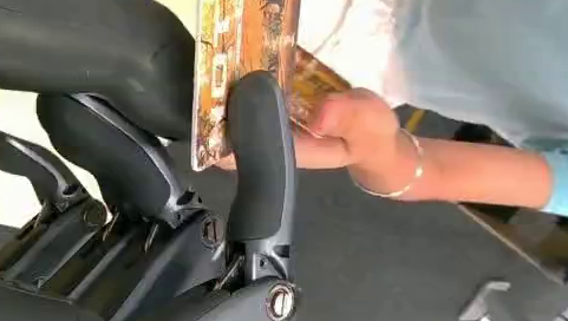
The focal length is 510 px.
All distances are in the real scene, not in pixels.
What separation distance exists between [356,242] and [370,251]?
0.13 metres

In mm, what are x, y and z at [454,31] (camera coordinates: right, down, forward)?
(228, -174, 722)

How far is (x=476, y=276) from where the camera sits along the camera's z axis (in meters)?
2.98

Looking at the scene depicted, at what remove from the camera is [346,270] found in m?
2.23

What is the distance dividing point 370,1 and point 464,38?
16.1 cm

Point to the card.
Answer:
(245, 13)

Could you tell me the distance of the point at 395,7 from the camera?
809 millimetres

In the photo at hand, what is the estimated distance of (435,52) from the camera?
76.4 cm

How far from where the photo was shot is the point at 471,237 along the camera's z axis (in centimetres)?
268.8

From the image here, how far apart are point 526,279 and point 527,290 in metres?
0.18

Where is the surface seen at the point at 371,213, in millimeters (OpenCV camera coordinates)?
(351, 216, 2110)

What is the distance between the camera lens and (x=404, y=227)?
2294 millimetres

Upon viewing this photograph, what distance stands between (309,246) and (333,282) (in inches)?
12.49

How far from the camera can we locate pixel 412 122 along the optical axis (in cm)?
196.1

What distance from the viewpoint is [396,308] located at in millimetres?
2678
